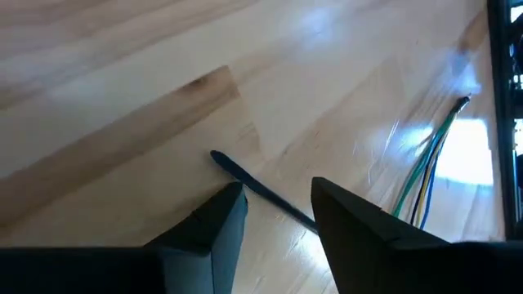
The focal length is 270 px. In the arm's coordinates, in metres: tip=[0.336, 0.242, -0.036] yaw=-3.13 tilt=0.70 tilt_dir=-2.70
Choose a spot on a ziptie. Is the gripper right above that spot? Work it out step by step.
Ziptie: at (262, 190)
Going straight down, the gripper lands at: (282, 191)
Offset right in the image ≈ -0.011 m
Offset up in the image ≈ 0.002 m
Image right, in the arm's axes = (cos(yaw), sin(yaw)) = (cos(-3.13), sin(-3.13)) = (-1.000, -0.012)
Image up, in the arm's axes = (-sin(yaw), cos(yaw)) = (0.012, -1.000)
Move = offset right × image right + offset up × image up = -0.011 × (-1.000, -0.012) + 0.002 × (0.012, -1.000) = (0.011, -0.002) m
Target = tip + move = (0.336, 0.242) + (0.011, -0.002) = (0.347, 0.240) m
Distance to move = √(0.011² + (-0.002)²) = 0.011 m
Lined up (within 0.02 m)? 0.011 < 0.02, so yes
